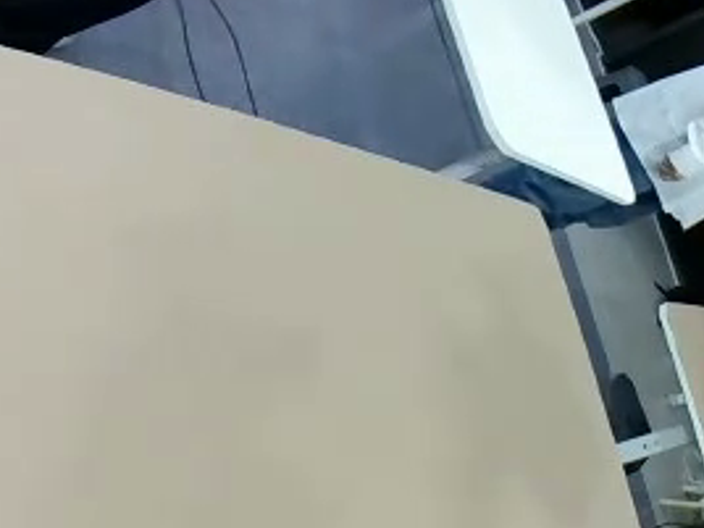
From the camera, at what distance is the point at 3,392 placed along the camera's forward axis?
0.533m

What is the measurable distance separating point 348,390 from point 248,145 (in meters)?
0.228

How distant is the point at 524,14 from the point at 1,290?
1.278 meters

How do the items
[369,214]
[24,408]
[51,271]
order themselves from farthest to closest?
[369,214] > [51,271] > [24,408]

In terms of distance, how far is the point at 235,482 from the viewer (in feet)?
2.148

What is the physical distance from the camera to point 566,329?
1.247 meters

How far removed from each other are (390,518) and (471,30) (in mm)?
849

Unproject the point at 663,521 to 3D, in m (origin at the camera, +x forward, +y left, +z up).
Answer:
(2.692, -0.938, -0.774)

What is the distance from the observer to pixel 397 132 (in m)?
2.902

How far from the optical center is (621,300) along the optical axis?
328.6 cm

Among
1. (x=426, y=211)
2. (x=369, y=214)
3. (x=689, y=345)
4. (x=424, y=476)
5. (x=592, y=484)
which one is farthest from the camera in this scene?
(x=689, y=345)

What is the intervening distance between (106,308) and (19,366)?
8.8cm

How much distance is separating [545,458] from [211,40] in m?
1.585

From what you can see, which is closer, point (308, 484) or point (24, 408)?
point (24, 408)

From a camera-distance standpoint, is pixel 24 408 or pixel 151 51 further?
pixel 151 51

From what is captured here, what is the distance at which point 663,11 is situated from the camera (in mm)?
4479

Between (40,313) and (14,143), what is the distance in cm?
12.1

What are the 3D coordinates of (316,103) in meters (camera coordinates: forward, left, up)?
(2.605, 0.101, 0.443)

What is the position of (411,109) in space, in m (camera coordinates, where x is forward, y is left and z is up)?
(3.064, -0.187, 0.506)

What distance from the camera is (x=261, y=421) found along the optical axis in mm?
702

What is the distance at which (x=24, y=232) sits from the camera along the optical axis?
1.945ft

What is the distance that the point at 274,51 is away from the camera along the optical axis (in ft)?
8.314

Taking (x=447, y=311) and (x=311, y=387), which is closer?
(x=311, y=387)
